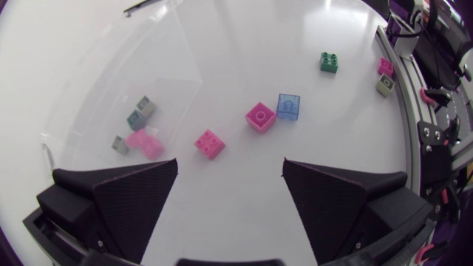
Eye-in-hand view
Question: Not the length, the width: how wide is the pink duplo brick seen at (209, 144)? In inches, please.
Answer: 1.4 inches or so.

Question: Give me the range from the camera to the teal brick seen at (329, 61). In inches, please.
Answer: Around 9.7 inches.

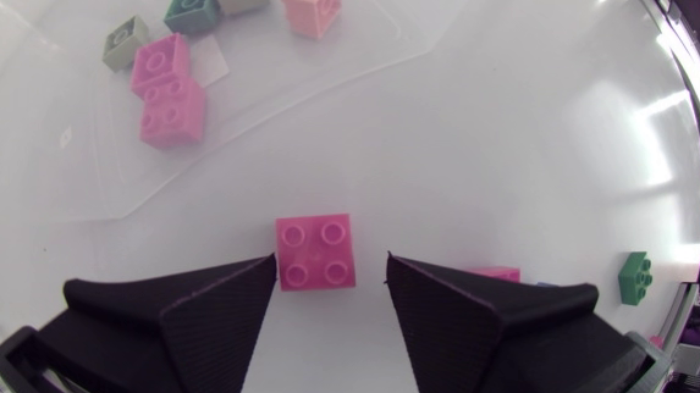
Question: Give me the range from the camera to the teal brick seen at (193, 9). In inches, please.
Answer: Around 5.2 inches.

